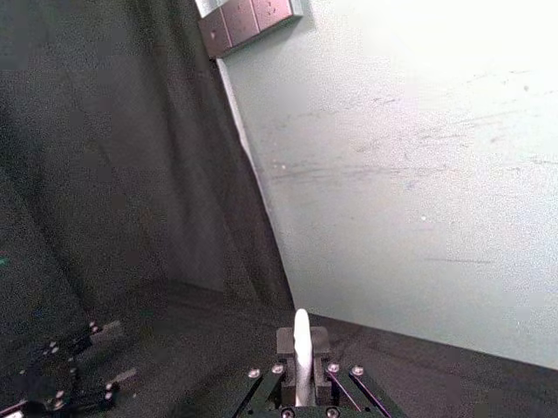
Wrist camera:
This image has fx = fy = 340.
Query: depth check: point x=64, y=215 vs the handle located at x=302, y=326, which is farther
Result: Point x=64, y=215
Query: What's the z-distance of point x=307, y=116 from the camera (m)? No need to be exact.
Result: 0.76 meters
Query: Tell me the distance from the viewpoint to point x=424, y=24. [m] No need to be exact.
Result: 0.56 meters
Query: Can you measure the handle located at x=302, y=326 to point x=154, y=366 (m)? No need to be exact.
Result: 0.47 meters
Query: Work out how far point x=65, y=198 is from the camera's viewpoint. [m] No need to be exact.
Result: 0.72 meters
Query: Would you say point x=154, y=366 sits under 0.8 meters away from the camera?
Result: Yes
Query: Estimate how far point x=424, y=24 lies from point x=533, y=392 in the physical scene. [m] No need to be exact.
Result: 0.53 meters
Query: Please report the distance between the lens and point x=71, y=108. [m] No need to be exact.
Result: 0.71 meters
